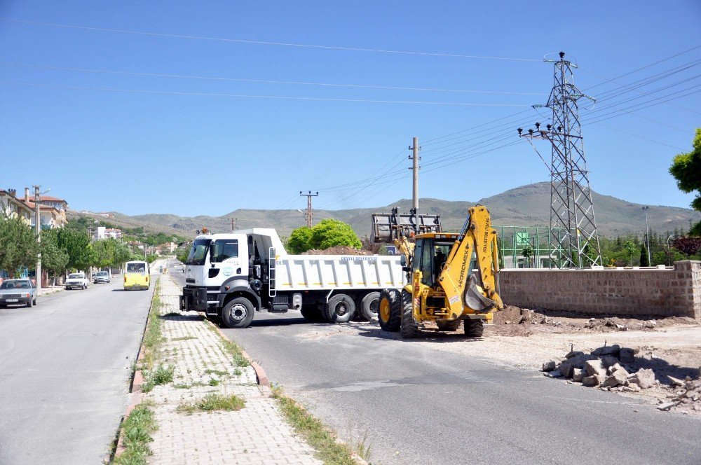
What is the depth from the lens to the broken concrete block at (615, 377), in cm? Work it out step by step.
Opposite edges: (602, 386), (626, 370)
Physical size parallel to the image plane ≈ 45.5 cm
Size in pixels = sqrt((626 - 602)^2 + (386 - 370)^2) = 29 px
Focal length ≈ 610 px
Depth = focal length * physical size / size in pixels = 610 * 45.5 / 29 = 957.1 cm
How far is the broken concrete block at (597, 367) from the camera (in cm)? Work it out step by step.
Opposite edges: (585, 368), (606, 368)
Physical size parallel to the image plane ≈ 35.0 cm
Size in pixels = 606 - 585 = 21 px
Depth = focal length * physical size / size in pixels = 610 * 35.0 / 21 = 1016.7 cm
